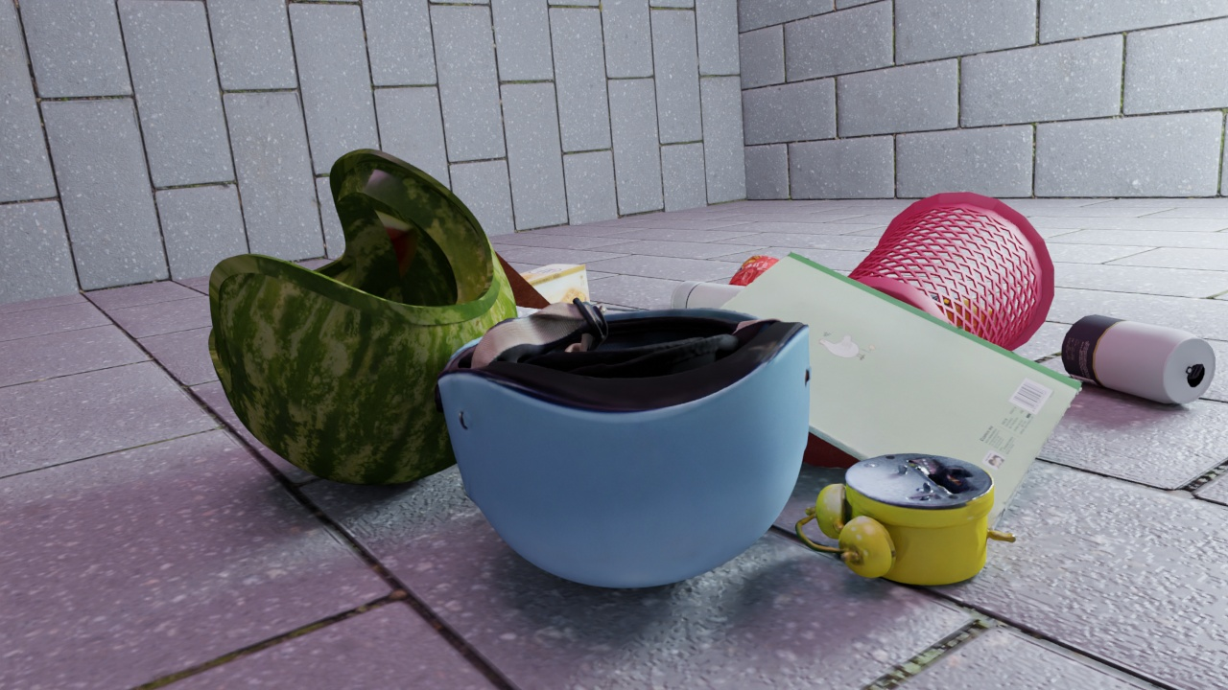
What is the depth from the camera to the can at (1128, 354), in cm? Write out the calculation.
Edges: (1061, 344), (1214, 375)
Physical size parallel to the image plane: about 13.9 cm
Apparent size = sqrt((1214 - 1061)^2 + (375 - 344)^2) = 156 px
Focal length: about 880 px
Distance = focal length * physical size / apparent size = 880 * 13.9 / 156 = 78.4 cm
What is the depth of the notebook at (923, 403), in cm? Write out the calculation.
Edges: (722, 307), (1039, 453)
Physical size parallel to the image plane: about 26.1 cm
Apparent size = sqrt((1039 - 722)^2 + (453 - 307)^2) = 349 px
Distance = focal length * physical size / apparent size = 880 * 26.1 / 349 = 65.8 cm
